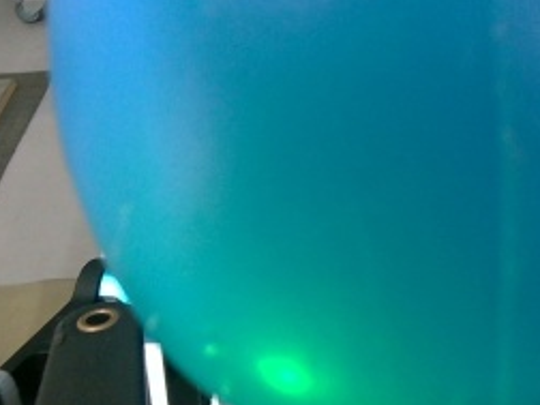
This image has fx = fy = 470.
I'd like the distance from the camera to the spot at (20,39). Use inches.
60.7 inches
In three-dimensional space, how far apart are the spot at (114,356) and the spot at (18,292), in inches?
16.1 inches
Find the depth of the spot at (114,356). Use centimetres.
7.0 centimetres
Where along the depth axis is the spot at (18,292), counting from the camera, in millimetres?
424 millimetres
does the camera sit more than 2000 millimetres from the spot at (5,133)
no
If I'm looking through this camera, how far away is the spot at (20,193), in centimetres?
106.5 centimetres
